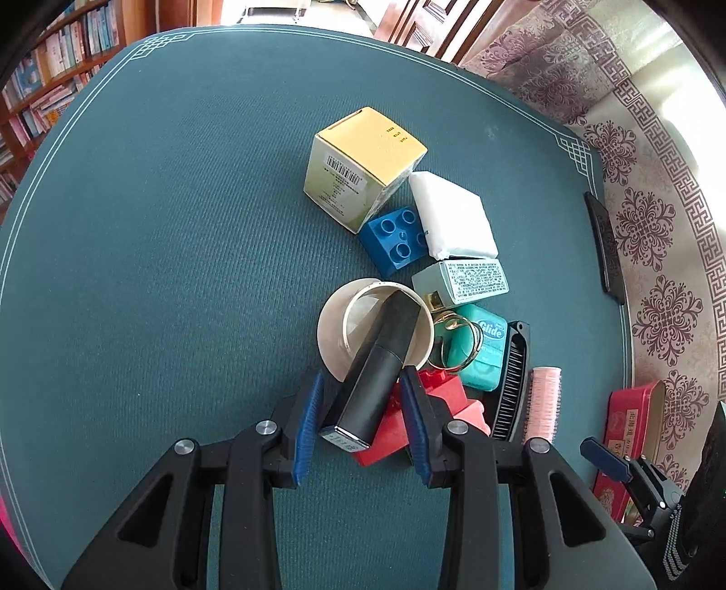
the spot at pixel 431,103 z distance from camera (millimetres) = 224
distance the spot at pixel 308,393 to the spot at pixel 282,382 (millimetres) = 49
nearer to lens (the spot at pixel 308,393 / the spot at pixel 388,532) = spot at pixel 308,393
